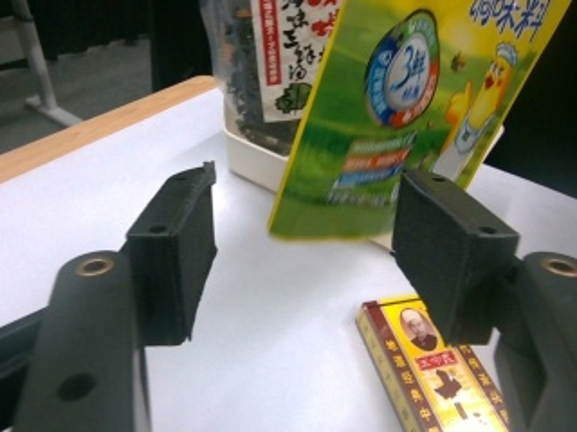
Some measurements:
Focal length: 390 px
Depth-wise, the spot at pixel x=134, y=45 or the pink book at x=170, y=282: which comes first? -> Not in the image
How far away does the spot at pixel x=87, y=26 sit from the point where this was shot? No need to be exact. -> 2122 mm
Need the closer of the spot at pixel x=110, y=310 and the pouch at x=413, y=116 to the camera. -> The spot at pixel x=110, y=310
